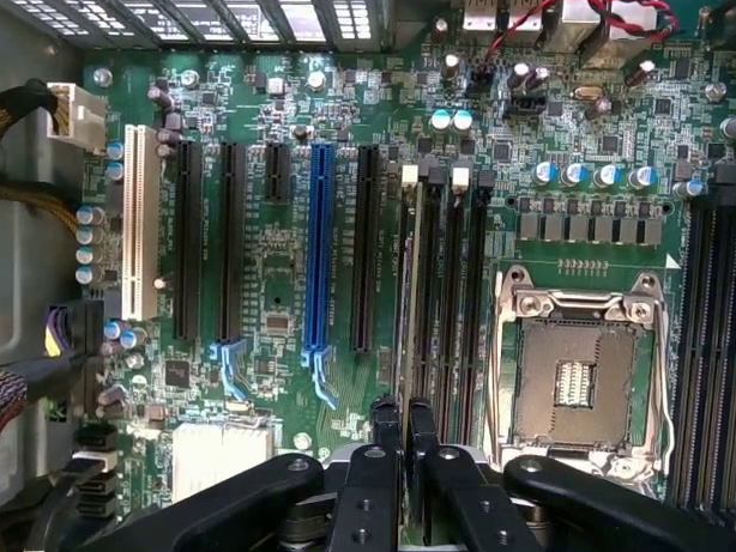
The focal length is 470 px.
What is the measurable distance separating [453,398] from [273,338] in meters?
0.09

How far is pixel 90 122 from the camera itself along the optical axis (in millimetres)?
204

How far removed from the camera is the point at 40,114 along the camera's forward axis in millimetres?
206

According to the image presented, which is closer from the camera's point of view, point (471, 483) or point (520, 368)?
point (471, 483)

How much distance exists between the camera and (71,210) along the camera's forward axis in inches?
8.50

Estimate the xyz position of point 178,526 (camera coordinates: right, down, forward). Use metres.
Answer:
(-0.032, 0.043, 0.078)

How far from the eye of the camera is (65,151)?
0.21 m

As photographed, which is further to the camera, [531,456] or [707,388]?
[707,388]

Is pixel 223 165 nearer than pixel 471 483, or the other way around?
pixel 471 483

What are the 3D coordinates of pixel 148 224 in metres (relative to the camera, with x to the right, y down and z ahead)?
(-0.098, -0.023, 0.208)

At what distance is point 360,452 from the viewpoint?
0.11m

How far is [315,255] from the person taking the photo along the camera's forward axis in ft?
0.68

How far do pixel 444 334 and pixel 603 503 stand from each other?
12.4cm

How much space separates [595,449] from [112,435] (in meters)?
0.22

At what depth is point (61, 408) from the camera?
0.20 metres

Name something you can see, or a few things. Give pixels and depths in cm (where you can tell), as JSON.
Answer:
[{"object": "processor socket", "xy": [575, 380], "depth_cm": 20.9}, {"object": "ram", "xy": [409, 278]}]

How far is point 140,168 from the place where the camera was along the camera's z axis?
0.20m

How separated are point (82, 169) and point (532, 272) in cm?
21.5
